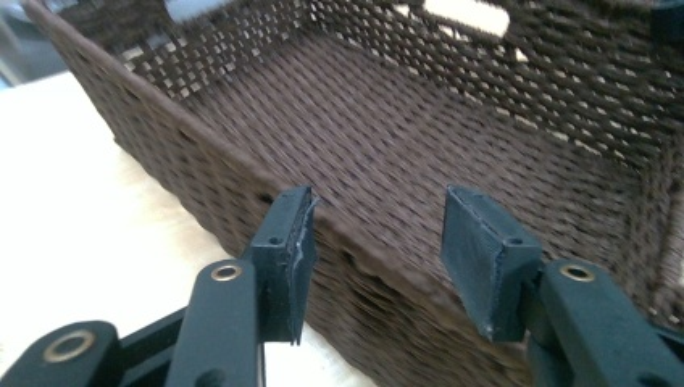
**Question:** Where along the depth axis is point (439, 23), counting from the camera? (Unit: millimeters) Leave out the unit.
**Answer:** 326

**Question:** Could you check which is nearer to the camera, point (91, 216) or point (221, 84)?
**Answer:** point (91, 216)

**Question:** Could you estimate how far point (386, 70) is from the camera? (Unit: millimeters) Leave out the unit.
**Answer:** 361

